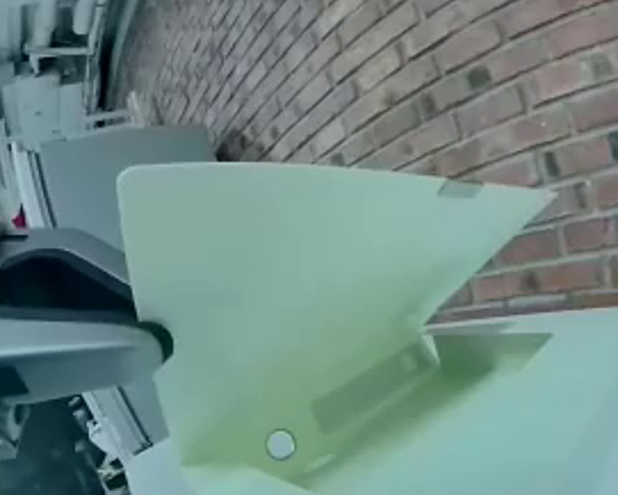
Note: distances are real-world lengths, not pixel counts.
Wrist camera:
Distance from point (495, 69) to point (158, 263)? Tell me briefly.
Around 600 millimetres, point to point.
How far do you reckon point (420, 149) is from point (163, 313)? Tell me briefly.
roughly 621 millimetres
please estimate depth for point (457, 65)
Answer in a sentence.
It's 573 millimetres away.
